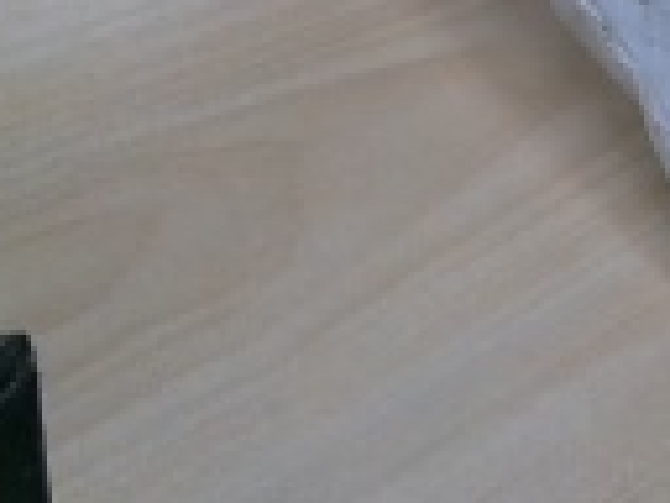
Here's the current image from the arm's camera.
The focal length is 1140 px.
Q: Compared with the point at [86, 28], is the point at [23, 447] closer to the camera?
A: Yep
Q: Distance of the point at [437, 75] from the lens? Round it.
A: 0.22 metres
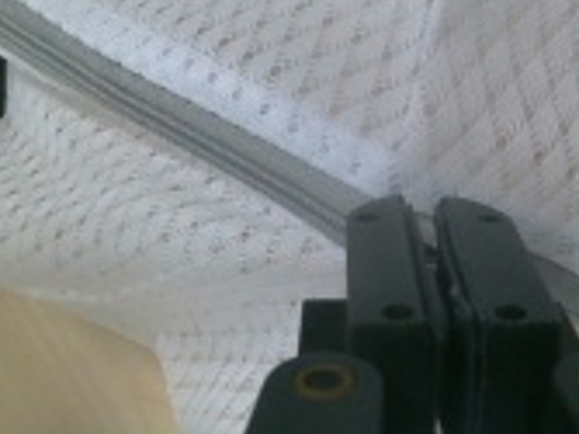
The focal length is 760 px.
Q: Compared with the point at [140, 310], is the point at [136, 407] closer to the camera?
A: Nope
Q: Distance of the point at [36, 151] from the lens? Round it.
A: 0.17 metres
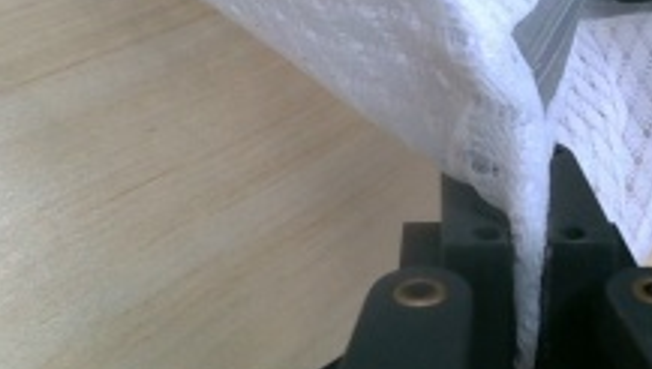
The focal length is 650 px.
Q: Compared with the point at [515, 154], is the point at [259, 61] closer to the camera?
A: Nope
Q: Distance of the point at [335, 313] from the lens? Round it.
A: 0.14 metres
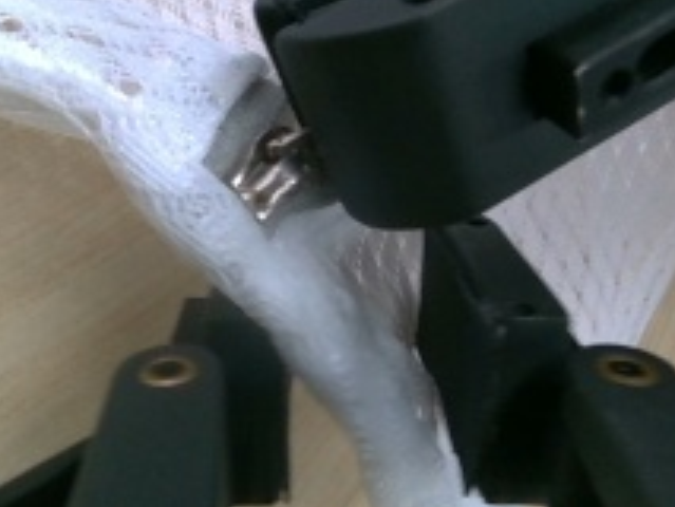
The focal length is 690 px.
Q: Compared with the point at [11, 385], is the point at [606, 416] closer to the camera?
A: Yep
Q: Distance of the point at [23, 327] from the lens? Round it.
A: 0.11 metres
